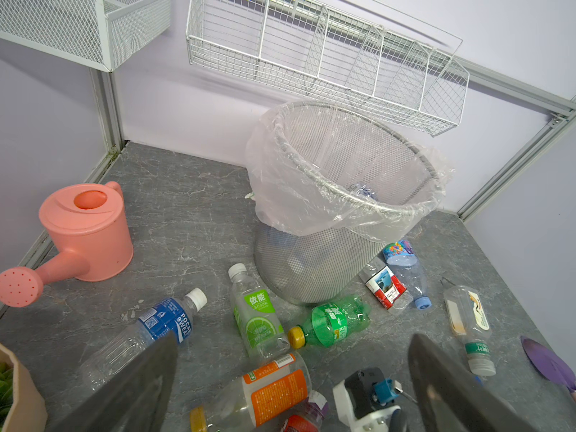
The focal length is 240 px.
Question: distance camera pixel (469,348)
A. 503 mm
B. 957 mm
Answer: A

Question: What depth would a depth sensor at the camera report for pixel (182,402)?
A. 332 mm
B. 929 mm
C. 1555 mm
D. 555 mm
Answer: A

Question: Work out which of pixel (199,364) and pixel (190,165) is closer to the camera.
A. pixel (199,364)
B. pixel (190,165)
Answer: A

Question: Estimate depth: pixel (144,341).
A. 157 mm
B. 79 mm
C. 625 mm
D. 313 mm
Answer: D

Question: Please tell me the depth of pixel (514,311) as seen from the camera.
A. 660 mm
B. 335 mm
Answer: A

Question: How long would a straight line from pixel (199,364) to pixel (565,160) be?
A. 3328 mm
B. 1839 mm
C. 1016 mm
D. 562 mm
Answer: C

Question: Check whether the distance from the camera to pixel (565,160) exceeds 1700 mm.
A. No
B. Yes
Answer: A

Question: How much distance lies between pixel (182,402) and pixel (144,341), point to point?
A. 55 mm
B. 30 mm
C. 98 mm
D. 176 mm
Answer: C

